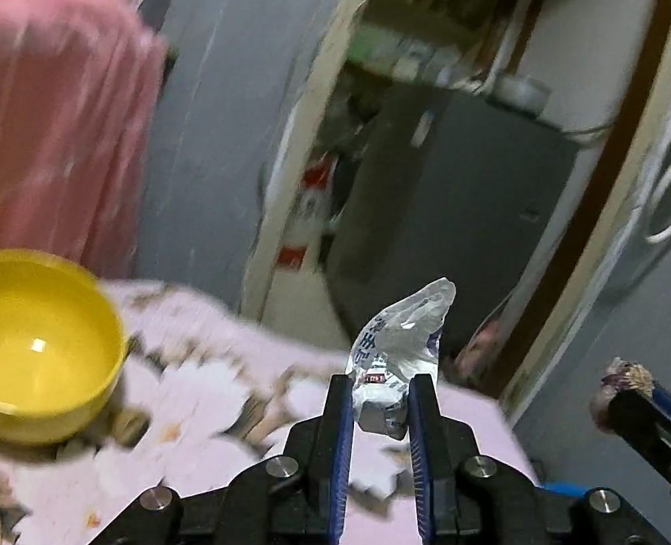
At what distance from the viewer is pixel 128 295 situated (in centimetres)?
35.5

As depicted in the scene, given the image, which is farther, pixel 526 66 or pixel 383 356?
pixel 526 66

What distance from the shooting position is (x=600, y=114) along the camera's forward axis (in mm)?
1030

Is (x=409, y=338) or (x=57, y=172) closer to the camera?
(x=409, y=338)

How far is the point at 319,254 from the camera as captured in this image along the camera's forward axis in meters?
1.70

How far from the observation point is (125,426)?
0.23 metres

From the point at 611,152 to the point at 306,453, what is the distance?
1.02 meters

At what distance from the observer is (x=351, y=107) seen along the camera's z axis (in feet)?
4.93

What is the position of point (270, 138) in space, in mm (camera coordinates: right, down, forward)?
(-104, -209, 615)

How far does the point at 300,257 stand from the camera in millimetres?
1678

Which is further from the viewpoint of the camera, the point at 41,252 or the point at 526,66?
the point at 526,66

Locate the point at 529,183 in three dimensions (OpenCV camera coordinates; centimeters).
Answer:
(57.1, -27.0, 110.7)

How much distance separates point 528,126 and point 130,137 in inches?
40.15

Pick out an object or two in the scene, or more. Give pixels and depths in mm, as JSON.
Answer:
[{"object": "crumpled wrapper", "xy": [398, 361], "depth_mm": 130}]

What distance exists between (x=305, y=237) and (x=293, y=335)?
1.619 ft

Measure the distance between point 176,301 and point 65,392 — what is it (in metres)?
0.15

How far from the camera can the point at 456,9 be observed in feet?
5.31

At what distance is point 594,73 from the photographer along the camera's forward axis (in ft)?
3.52
